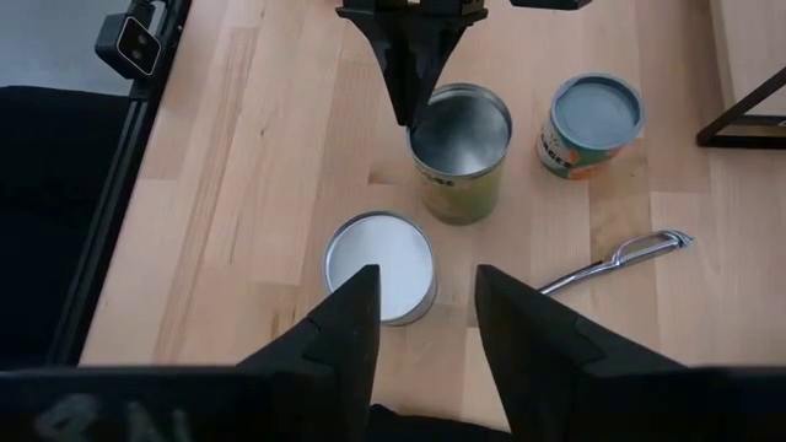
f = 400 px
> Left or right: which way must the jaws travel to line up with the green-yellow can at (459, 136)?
right
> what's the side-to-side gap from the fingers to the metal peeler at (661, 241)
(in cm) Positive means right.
20.4
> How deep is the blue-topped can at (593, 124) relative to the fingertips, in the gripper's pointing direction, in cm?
20.8
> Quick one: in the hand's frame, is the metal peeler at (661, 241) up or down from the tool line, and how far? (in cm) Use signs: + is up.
-6.7
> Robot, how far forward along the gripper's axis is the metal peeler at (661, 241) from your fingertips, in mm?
190
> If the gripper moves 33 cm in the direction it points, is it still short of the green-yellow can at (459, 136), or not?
no
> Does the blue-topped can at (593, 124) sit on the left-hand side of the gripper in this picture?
no
